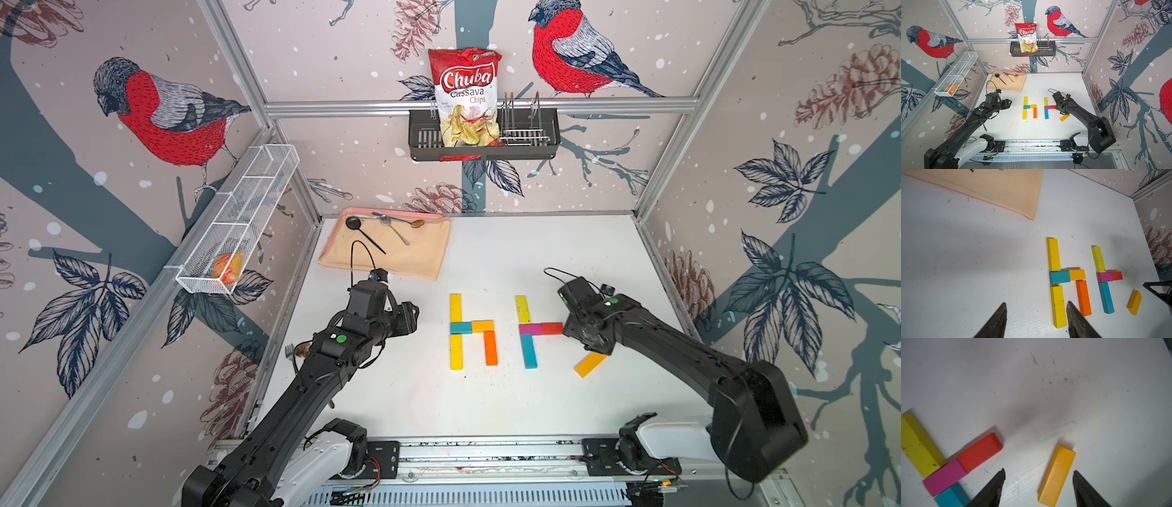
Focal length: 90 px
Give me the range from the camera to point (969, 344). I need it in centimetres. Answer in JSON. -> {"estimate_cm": 14.9}
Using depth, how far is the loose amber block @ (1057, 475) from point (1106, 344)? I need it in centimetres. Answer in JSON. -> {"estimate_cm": 22.2}
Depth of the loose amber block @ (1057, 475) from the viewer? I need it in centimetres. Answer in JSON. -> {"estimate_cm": 15.1}
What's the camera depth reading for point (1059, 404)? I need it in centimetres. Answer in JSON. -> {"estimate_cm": 16.1}
